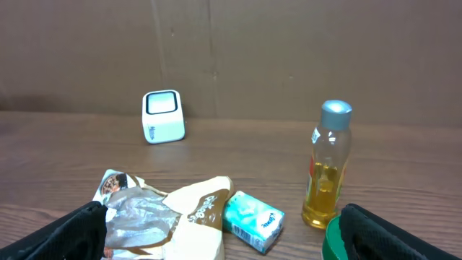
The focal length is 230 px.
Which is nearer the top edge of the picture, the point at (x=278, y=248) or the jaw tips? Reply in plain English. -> The jaw tips are nearer the top of the picture than the point at (x=278, y=248).
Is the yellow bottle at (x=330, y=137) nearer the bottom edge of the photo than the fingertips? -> No.
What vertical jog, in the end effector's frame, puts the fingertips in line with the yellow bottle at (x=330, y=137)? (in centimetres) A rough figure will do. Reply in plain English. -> In the tool frame, the vertical correction needed to align with the yellow bottle at (x=330, y=137) is 5 centimetres down.
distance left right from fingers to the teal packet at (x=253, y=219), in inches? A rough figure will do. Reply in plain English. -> The lateral offset of the teal packet at (x=253, y=219) from the gripper fingertips is 1 inch to the right.
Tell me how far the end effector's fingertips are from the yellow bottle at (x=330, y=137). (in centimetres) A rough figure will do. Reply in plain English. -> Distance from the claw tips to the yellow bottle at (x=330, y=137) is estimated at 20 centimetres.
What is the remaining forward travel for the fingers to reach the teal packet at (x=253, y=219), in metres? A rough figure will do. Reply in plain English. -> Measured along the approach axis, the fingertips are short of the teal packet at (x=253, y=219) by 0.15 metres.
